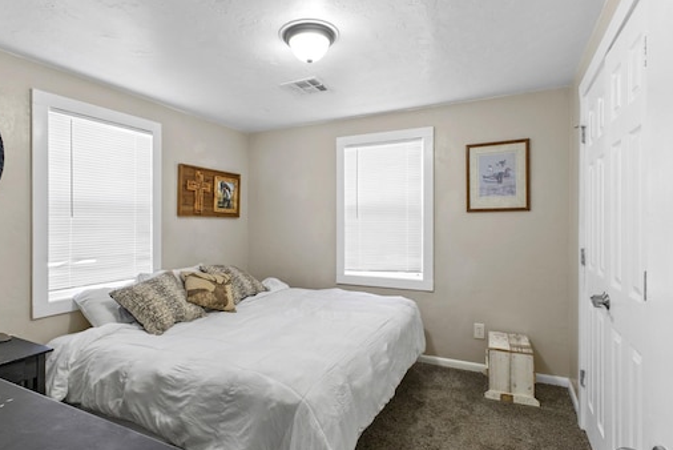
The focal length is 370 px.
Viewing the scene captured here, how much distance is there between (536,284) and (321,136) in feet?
8.39

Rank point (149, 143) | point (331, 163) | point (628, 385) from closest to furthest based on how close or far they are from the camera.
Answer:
point (628, 385)
point (149, 143)
point (331, 163)

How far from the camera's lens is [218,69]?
8.78 feet

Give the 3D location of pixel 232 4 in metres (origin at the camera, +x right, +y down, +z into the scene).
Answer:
(-0.54, -1.13, 1.89)

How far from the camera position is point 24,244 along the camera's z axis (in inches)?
93.8

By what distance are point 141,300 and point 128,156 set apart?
1334 mm

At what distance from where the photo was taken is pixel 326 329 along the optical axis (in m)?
2.44

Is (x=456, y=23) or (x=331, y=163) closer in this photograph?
(x=456, y=23)

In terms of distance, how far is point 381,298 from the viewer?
3294 millimetres

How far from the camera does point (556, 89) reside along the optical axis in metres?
3.15

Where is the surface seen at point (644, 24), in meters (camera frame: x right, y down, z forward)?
(1.05, -0.68, 1.31)

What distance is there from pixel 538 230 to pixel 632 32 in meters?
2.02

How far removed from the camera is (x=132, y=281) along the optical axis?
3072 millimetres

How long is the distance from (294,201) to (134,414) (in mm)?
2758

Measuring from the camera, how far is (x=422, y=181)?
364cm

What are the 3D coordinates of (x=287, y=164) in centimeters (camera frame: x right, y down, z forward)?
(-57, -70, 427)

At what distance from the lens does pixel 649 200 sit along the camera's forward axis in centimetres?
78

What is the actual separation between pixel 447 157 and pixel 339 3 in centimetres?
199

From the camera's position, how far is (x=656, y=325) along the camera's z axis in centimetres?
75

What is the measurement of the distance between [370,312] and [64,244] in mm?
2328

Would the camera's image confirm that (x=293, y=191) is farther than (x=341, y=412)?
Yes

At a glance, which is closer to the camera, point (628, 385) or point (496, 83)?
point (628, 385)

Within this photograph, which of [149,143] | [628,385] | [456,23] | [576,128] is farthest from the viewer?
[149,143]
